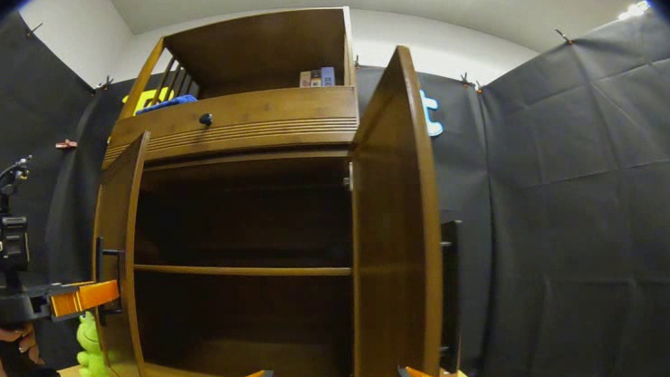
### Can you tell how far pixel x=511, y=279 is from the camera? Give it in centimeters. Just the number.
90.2

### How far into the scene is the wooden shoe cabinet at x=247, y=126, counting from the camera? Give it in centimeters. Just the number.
52.0

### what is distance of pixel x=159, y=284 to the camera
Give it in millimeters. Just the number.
681

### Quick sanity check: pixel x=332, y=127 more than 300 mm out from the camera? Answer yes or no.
Yes.

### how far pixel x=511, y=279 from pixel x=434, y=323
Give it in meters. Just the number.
0.997

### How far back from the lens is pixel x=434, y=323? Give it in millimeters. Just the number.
157

